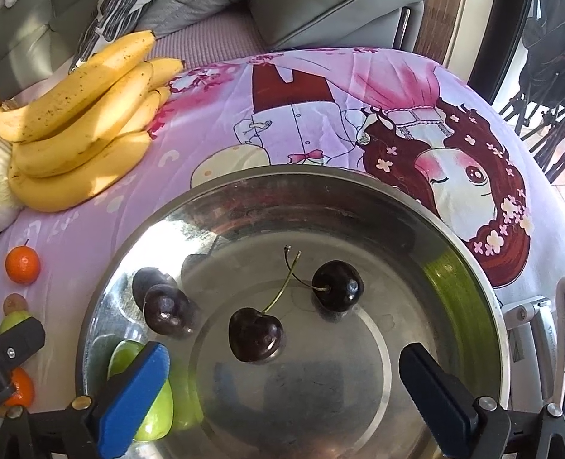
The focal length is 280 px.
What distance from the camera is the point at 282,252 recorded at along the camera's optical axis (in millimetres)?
173

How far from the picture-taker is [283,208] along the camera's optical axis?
17.4cm

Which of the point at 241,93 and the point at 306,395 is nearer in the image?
the point at 306,395

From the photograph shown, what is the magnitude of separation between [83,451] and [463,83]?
0.473 m

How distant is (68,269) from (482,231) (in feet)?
1.056

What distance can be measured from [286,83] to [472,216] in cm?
22.7

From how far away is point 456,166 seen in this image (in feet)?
0.646

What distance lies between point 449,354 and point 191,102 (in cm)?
32.4

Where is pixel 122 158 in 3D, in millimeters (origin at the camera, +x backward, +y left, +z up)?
(-218, 145, 69)

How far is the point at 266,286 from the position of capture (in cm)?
16.4

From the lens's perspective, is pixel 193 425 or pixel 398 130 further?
pixel 398 130

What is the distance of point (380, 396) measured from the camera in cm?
12.5

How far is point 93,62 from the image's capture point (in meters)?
0.166

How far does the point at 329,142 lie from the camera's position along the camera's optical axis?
0.715 ft

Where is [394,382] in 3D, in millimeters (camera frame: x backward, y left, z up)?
(-128, -63, -83)

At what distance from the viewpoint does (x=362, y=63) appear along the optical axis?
29.7 cm

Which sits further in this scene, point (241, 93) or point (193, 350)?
point (241, 93)

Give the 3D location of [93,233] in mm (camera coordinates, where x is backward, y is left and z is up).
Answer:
(-190, 153, 1)

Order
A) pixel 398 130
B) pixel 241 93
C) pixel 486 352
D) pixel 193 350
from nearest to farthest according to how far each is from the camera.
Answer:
pixel 486 352 < pixel 193 350 < pixel 398 130 < pixel 241 93

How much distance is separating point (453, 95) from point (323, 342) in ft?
1.023

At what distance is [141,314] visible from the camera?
0.150 m

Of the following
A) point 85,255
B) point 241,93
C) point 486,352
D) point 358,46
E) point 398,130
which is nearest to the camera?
point 486,352

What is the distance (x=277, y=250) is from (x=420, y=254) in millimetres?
88
